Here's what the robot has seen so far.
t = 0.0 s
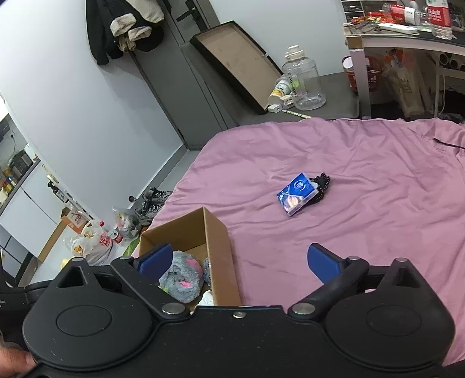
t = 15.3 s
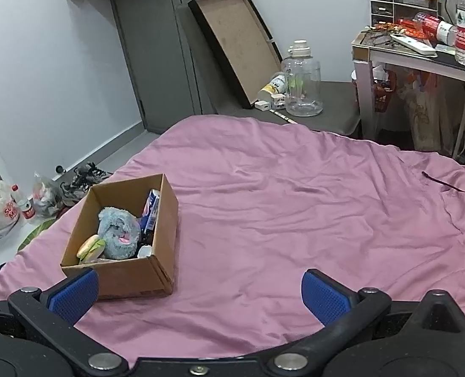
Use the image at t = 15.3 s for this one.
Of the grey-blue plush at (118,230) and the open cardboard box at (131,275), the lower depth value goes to the open cardboard box.
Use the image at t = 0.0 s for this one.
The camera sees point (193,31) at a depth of 102.4 centimeters.
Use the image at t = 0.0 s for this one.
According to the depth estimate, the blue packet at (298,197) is 40.7 centimeters from the camera.
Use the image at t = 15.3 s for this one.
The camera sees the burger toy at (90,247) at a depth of 45.7 centimeters.
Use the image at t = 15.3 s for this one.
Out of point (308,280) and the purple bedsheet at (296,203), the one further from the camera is the purple bedsheet at (296,203).
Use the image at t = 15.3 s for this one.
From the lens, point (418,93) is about 88.5 centimeters away.
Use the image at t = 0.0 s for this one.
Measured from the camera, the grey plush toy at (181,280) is 36.2 centimeters away.
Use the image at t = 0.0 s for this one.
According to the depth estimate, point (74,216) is 155.6 centimeters from the camera.
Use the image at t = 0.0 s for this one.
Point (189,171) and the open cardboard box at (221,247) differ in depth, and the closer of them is the open cardboard box at (221,247).
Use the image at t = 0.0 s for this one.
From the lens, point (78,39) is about 95.2 centimeters away.
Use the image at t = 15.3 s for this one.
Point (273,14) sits 116.2 centimeters from the camera.
